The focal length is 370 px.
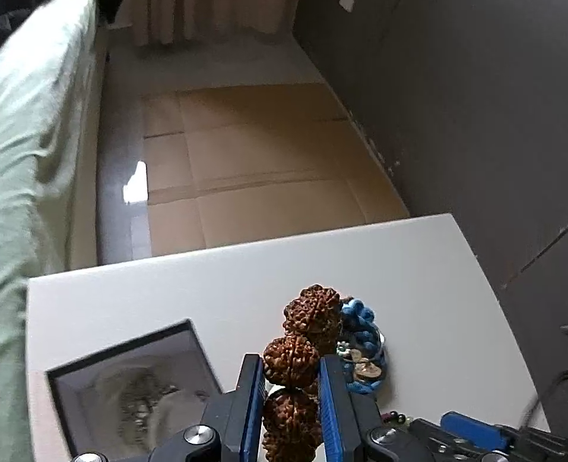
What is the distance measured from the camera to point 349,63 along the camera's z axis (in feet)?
3.812

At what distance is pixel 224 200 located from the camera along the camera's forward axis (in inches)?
36.50

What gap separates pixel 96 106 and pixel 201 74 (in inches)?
20.26

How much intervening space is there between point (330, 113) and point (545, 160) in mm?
787

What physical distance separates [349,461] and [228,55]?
153.5 cm

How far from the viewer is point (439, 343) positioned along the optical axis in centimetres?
29.4

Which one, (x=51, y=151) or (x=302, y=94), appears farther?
(x=302, y=94)

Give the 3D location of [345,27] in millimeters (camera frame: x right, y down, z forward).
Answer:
(211, -721, 1136)

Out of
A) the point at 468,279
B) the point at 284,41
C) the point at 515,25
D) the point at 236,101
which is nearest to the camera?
the point at 468,279

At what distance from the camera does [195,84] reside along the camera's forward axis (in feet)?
4.023

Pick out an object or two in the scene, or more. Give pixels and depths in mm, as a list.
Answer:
- green sheet (43, 107): 436 mm

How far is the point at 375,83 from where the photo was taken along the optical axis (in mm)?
1048

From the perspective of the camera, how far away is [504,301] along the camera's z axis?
0.690m

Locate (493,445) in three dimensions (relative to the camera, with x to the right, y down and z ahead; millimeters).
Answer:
(145, 142, 188)

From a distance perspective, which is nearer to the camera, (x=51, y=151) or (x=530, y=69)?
(x=51, y=151)

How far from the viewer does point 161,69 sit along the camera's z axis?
126.0 centimetres

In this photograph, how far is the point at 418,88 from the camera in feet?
2.857

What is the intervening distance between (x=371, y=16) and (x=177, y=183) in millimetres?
776
